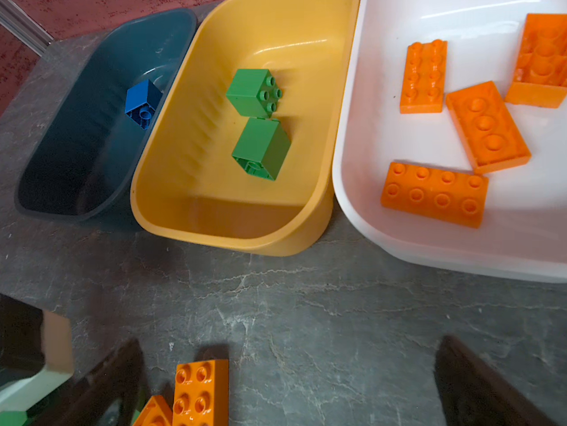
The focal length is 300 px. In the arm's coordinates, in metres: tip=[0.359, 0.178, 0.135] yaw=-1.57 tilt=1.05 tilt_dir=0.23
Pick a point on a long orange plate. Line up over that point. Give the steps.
Long orange plate: pixel (199, 408)
Spot straight below the gripper: (353, 366)
Error right in the picture ≈ -0.099 m
Error up in the picture ≈ -0.021 m
Picture right, in the arm's axes = (cos(yaw), sin(yaw)) = (cos(-1.57), sin(-1.57)) = (0.001, -1.000)
Picture up, in the arm's axes = (-sin(yaw), cos(yaw)) = (1.000, 0.001)
Move = error right * picture right + error up * picture up = -0.099 * (0.001, -1.000) + (-0.021) * (1.000, 0.001) = (-0.021, 0.099) m
New position = tip + move = (0.359, 0.178) + (-0.021, 0.099) = (0.338, 0.277) m
Distance to move = sqrt((-0.021)^2 + 0.099^2) = 0.101 m
Already lined up (within 0.02 m)? 0.101 >= 0.02, so no
